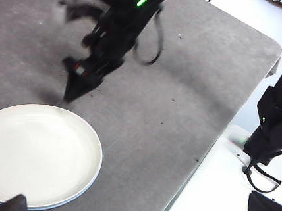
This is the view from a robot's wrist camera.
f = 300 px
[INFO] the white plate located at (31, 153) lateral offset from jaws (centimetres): 18 to the left
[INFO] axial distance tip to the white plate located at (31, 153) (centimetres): 35
